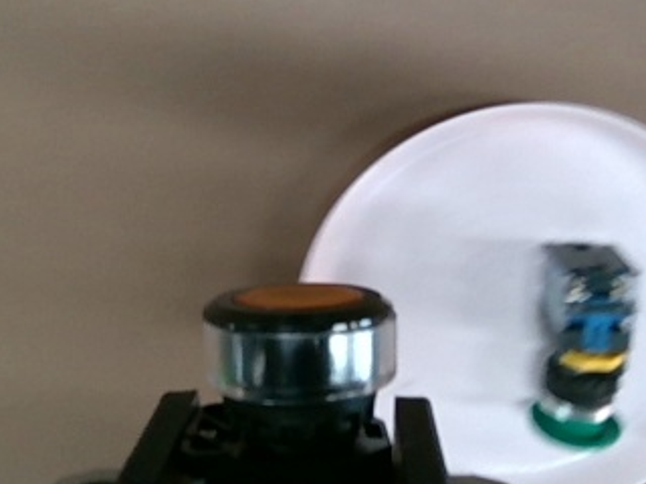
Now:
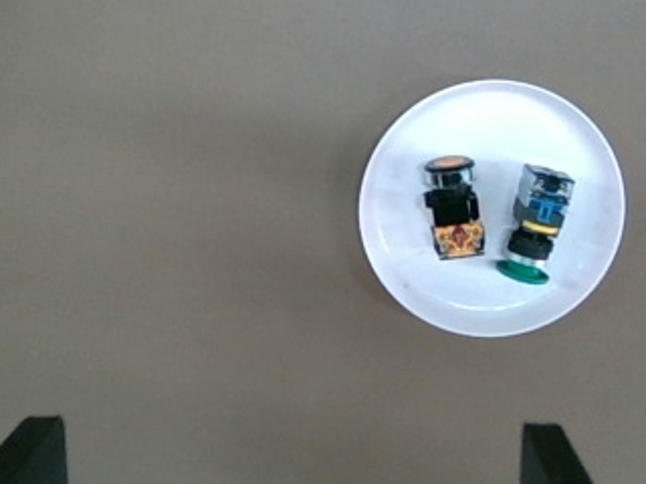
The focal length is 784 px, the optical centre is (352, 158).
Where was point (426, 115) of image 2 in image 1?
[407, 165]
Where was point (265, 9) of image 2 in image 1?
out of view
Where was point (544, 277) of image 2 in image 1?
[611, 429]
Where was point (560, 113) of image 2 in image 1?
[640, 156]
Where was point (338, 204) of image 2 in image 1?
hidden
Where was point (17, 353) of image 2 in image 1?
out of view
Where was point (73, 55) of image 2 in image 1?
out of view
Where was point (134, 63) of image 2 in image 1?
out of view
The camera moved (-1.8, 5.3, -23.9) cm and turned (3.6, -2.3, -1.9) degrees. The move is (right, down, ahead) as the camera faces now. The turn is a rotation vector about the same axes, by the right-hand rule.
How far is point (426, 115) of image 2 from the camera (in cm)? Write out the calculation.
In image 1: (407, 165)
Lens distortion: small
Corrected for the turn = (407, 165) rotated by (-3.6, 2.3, 1.9) degrees = (438, 217)
Shift in y = 217 - 115 = 102 px
Pixels from centre = 217 - 158 = 59 px
Depth = (focal length · move down - pixels from centre · move ahead) / shift = (784 · 5.3 - 59 · (-23.9)) / 102 = (4155.2 - (-1410.1)) / 102 = 5565.3 / 102 = 54.6 cm
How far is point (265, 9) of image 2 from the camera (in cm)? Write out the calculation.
In image 1: out of view, so can't triangulate
Depth by eye ≈ 55.1 cm
